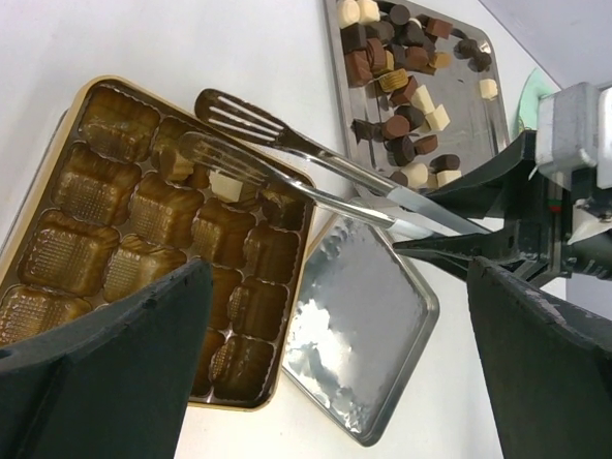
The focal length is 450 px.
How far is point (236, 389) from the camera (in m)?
0.310
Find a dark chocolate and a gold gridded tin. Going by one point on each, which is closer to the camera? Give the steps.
Dark chocolate: pixel (448, 161), depth ≈ 57.0 cm
Gold gridded tin: pixel (119, 218), depth ≈ 30.1 cm
Depths: 30.1 < 57.0
Closer: gold gridded tin
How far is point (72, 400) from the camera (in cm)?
7.2
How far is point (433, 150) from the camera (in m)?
0.576
